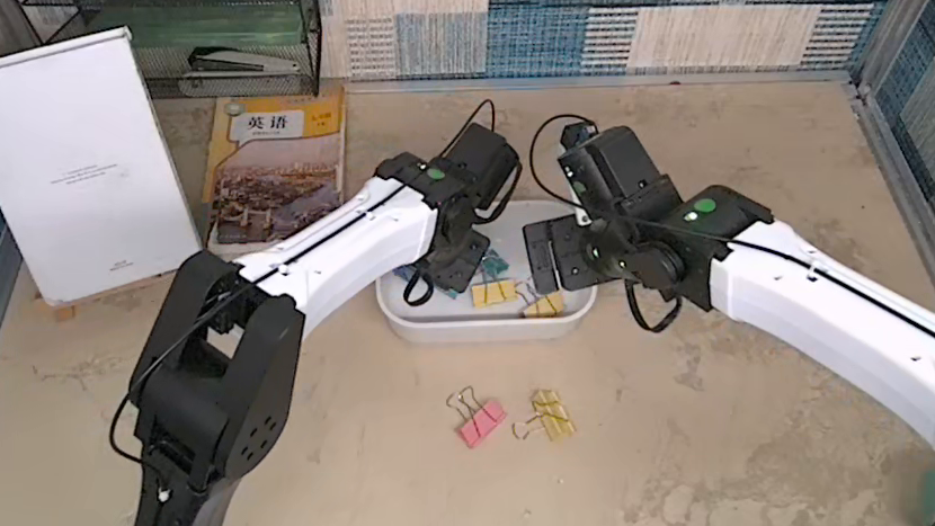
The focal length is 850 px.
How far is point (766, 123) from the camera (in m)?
1.184
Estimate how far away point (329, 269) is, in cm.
59.4
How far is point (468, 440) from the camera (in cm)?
89.4
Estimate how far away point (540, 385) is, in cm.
93.3
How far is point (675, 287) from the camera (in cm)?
61.3
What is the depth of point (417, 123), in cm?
119.1
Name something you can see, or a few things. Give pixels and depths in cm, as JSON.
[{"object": "black mesh shelf rack", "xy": [224, 10], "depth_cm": 111.5}, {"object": "black stapler", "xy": [211, 56], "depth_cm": 112.4}]
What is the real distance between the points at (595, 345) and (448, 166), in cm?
32.5
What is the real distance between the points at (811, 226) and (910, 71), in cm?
29.0
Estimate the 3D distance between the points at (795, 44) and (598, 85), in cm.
28.5
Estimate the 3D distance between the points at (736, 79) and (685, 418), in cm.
55.3
